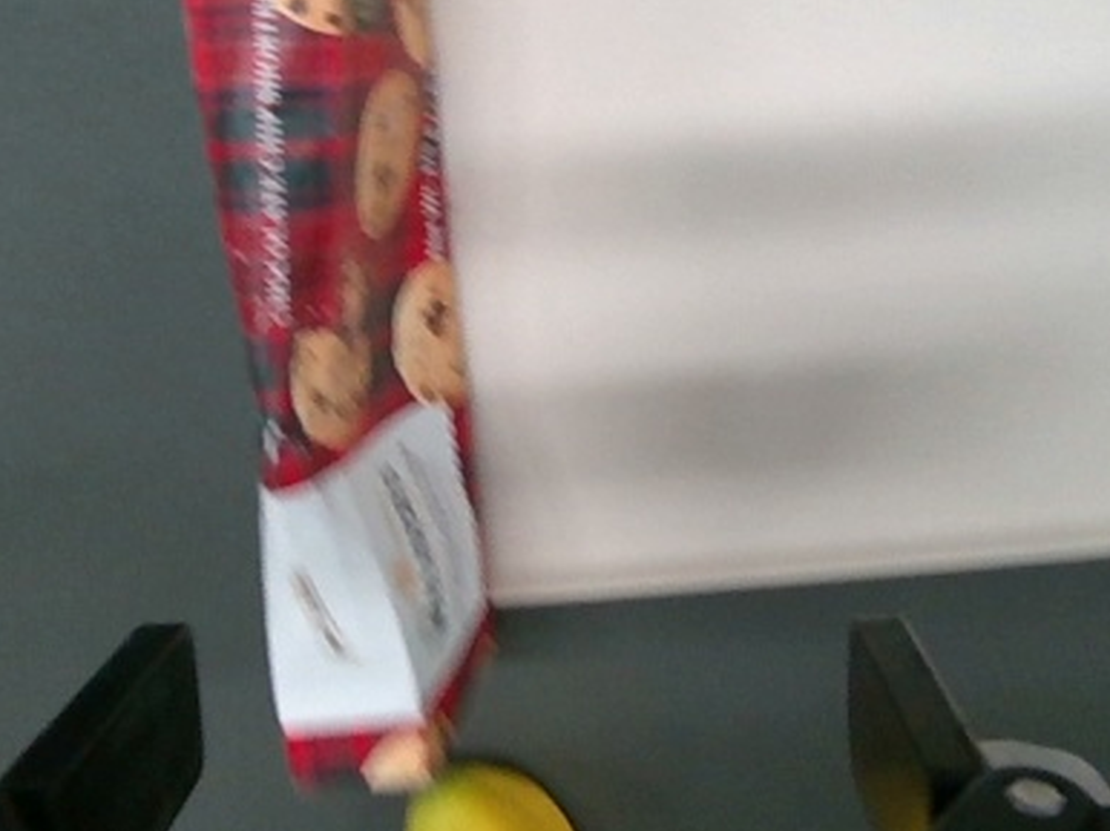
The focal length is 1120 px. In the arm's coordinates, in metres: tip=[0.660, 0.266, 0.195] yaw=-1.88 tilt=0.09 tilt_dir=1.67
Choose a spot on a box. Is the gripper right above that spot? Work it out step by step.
Box: pixel (346, 283)
Where the gripper would land: (608, 303)
Offset right in the picture ~ -0.065 m
Offset up in the picture ~ 0.021 m
Picture right, in the arm's axes = (cos(yaw), sin(yaw)) = (cos(-1.88), sin(-1.88)) = (-0.304, -0.953)
Picture up, in the arm's axes = (-sin(yaw), cos(yaw)) = (0.953, -0.304)
Move = offset right * picture right + offset up * picture up = -0.065 * (-0.304, -0.953) + 0.021 * (0.953, -0.304) = (0.040, 0.056) m
Goal = tip + move = (0.660, 0.266) + (0.040, 0.056) = (0.700, 0.322) m
Distance to move = sqrt(0.040**2 + 0.056**2) = 0.069 m
Lined up (within 0.02 m)? 0.069 >= 0.02, so no
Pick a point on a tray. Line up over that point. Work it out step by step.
Tray: pixel (964, 139)
Where the gripper would land: (608, 303)
Offset right in the picture ~ 0.111 m
Offset up in the picture ~ 0.054 m
Picture right, in the arm's axes = (cos(yaw), sin(yaw)) = (cos(-1.88), sin(-1.88)) = (-0.304, -0.953)
Picture up, in the arm's axes = (-sin(yaw), cos(yaw)) = (0.953, -0.304)
Move = offset right * picture right + offset up * picture up = 0.111 * (-0.304, -0.953) + 0.054 * (0.953, -0.304) = (0.018, -0.122) m
Goal = tip + move = (0.660, 0.266) + (0.018, -0.122) = (0.678, 0.144) m
Distance to move = sqrt(0.018**2 + (-0.122)**2) = 0.123 m
Lined up before the move (within 0.02 m)? 0.123 >= 0.02, so no
